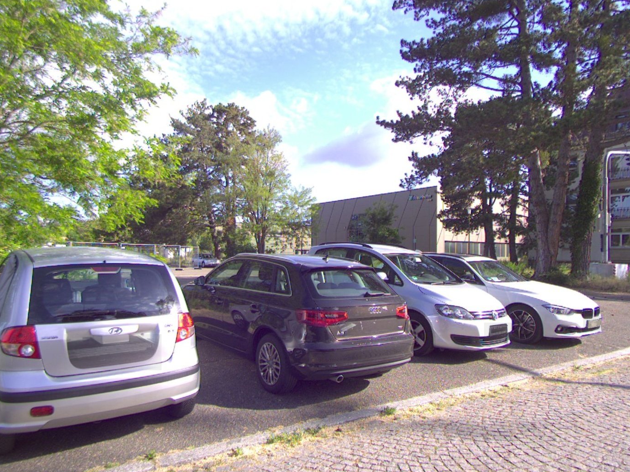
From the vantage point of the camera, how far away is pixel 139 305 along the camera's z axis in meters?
3.77

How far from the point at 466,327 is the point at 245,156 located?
4896 cm

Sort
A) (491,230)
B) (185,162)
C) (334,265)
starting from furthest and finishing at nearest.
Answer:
(185,162), (491,230), (334,265)

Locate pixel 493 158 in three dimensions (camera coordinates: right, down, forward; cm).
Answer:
(623, -261, 1669)

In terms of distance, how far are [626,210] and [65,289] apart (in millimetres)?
50644

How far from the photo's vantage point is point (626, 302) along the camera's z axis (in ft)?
45.8

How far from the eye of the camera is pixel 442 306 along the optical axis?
6743 millimetres

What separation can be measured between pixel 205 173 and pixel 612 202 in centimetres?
4132

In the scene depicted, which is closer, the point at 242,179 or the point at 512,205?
the point at 242,179

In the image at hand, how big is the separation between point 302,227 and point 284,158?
7.19 meters

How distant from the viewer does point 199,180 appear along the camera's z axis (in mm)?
54276

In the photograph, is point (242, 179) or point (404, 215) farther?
point (404, 215)

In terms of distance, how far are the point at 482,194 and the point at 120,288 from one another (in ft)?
143

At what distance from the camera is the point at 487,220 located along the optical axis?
1804 inches

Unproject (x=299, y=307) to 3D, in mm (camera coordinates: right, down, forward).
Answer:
(-160, 703, 4619)

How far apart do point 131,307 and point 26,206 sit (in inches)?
153

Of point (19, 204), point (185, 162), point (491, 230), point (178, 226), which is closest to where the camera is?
point (19, 204)

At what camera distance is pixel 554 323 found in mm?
8002

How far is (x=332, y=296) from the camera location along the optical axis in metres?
4.75

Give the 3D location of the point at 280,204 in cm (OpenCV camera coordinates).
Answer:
(-387, -332, 4945)

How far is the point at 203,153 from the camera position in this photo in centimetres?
4841

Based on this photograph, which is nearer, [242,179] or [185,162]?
[242,179]

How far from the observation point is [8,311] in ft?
10.1
